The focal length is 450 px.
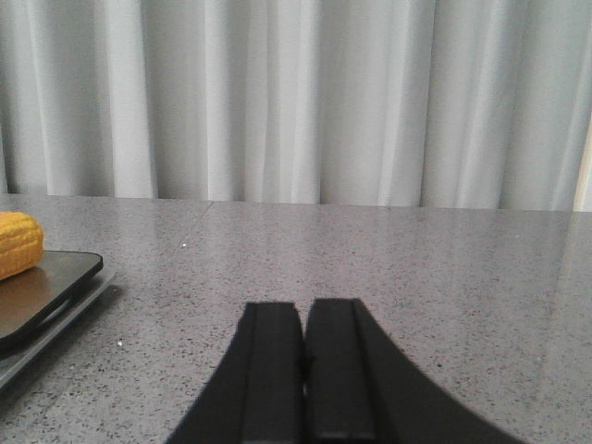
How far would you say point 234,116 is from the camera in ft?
2.348

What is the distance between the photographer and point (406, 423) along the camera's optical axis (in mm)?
63

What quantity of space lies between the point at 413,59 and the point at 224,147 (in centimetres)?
31.2

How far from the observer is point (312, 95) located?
68.6 centimetres

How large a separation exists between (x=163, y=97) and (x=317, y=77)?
0.250 m

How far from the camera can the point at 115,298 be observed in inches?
15.68

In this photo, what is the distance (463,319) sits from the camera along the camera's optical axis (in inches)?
14.93

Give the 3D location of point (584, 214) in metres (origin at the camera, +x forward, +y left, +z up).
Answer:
(0.726, -0.459, -0.005)

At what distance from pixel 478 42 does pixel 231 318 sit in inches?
21.62

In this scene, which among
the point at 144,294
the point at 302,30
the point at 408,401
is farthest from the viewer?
the point at 302,30

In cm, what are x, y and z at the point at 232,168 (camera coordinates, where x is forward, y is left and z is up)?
(73.7, 9.9, 6.9)

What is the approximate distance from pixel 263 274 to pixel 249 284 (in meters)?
0.028

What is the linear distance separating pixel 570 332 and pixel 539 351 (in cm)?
4.9

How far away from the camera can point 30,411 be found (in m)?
0.261

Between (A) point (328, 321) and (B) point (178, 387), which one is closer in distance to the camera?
(A) point (328, 321)

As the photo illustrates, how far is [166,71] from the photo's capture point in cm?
71.7

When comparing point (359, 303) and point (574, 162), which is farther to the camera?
point (574, 162)

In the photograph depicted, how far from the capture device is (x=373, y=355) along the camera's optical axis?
80 millimetres

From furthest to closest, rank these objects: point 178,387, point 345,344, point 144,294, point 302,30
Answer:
point 302,30 > point 144,294 > point 178,387 > point 345,344

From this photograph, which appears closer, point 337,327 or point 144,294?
point 337,327

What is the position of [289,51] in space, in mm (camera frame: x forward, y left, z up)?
(691, 7, 242)

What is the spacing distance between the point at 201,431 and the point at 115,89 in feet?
2.427

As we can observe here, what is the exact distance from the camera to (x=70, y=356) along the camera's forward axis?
0.313 m
